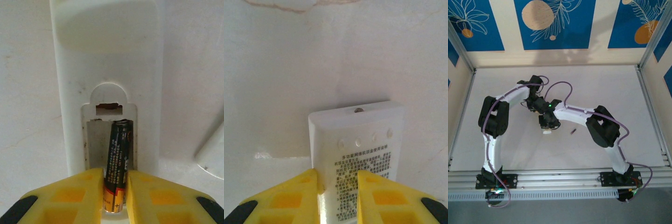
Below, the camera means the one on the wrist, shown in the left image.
How far sideways must you move the gripper to be aligned with the battery at (119, 149) in millimeters? Format: JSON Use signs: + is right. Answer: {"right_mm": 1}
In the wrist camera, up or down from the end effector centerline, how far is the battery at (119, 149) in millimeters? Format: JSON Use signs: + is down. Answer: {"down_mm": -19}
